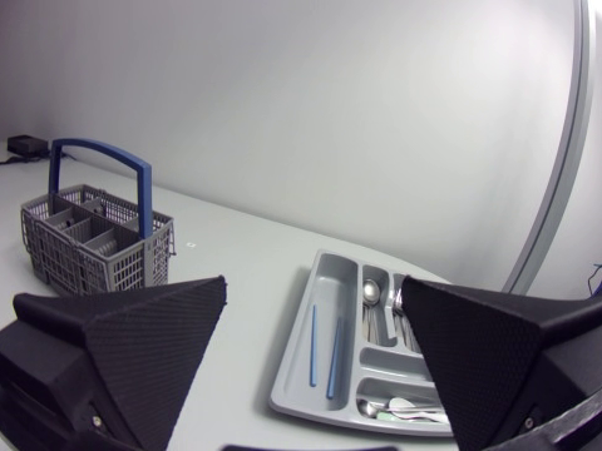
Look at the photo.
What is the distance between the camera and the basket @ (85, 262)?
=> 25.8 cm.
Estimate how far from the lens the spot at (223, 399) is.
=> 26.8 cm.
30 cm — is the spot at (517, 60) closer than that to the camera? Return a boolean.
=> False
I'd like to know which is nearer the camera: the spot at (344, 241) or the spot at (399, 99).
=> The spot at (399, 99).
